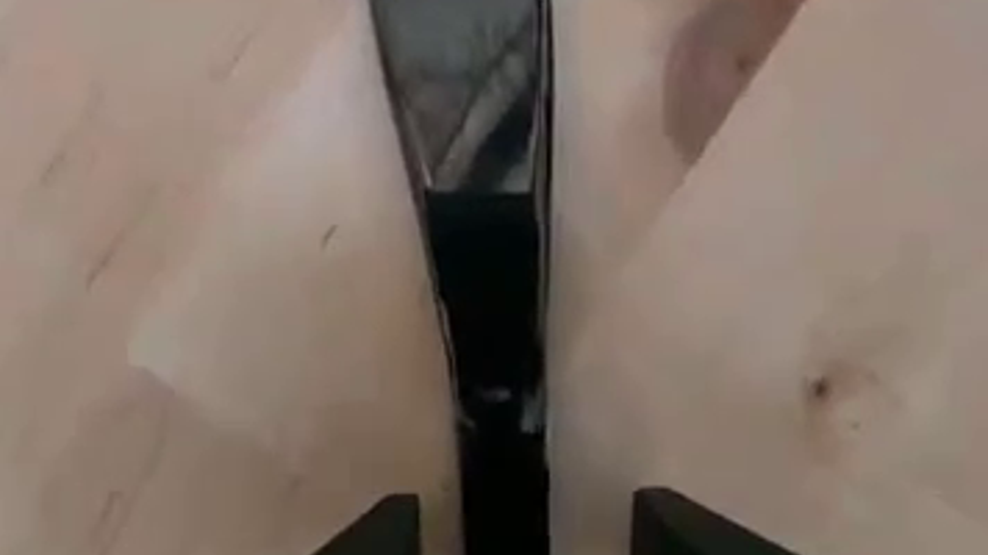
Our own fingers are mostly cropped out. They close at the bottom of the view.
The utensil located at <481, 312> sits 1 inch from the gripper's fingertips.
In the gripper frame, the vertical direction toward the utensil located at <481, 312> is up.
